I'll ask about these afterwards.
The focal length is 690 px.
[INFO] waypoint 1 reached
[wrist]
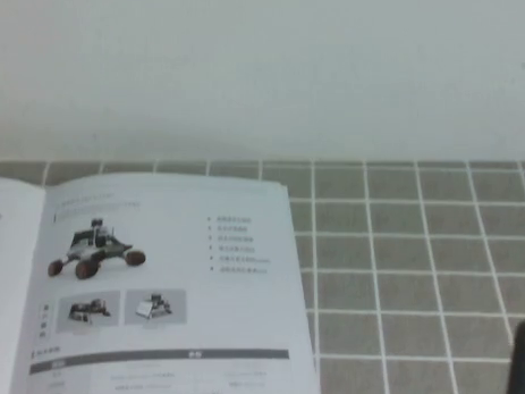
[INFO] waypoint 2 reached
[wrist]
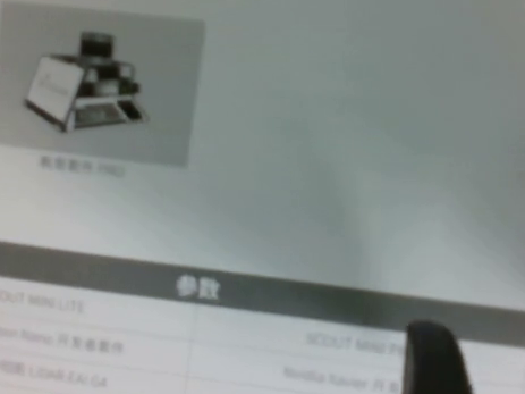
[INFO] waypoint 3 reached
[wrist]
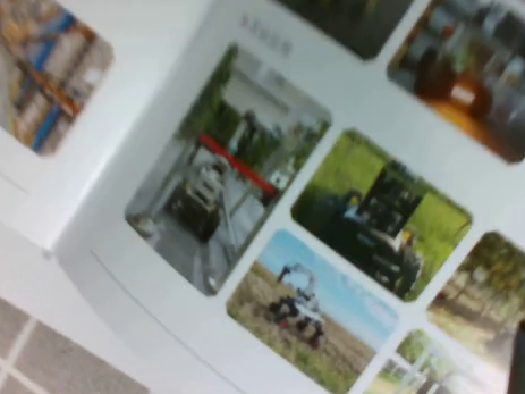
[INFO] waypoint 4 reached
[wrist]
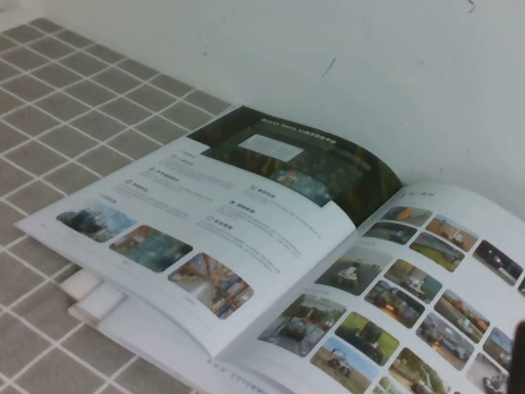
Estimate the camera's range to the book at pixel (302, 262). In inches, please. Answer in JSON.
{"answer_in": 21.4}
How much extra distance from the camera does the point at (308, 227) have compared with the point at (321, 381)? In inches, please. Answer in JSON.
{"answer_in": 5.2}
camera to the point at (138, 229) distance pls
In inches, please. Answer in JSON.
{"answer_in": 21.7}
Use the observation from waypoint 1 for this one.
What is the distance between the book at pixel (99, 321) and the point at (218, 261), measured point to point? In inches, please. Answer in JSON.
{"answer_in": 3.9}
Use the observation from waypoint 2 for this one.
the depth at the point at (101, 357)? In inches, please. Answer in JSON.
{"answer_in": 6.1}
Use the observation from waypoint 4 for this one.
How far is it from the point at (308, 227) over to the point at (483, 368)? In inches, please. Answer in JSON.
{"answer_in": 6.9}
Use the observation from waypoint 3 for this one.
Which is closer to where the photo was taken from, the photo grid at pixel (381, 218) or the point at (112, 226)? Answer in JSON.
{"answer": "photo grid at pixel (381, 218)"}
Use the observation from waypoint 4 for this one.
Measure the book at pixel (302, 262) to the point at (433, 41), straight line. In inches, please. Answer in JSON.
{"answer_in": 8.9}
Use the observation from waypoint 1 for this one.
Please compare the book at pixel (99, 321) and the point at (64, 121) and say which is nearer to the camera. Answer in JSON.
{"answer": "book at pixel (99, 321)"}
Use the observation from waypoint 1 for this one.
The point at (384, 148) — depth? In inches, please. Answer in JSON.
{"answer_in": 24.5}
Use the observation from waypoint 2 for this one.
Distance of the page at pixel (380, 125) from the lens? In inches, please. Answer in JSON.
{"answer_in": 5.4}
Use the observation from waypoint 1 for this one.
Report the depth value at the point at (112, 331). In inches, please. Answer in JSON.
{"answer_in": 19.0}
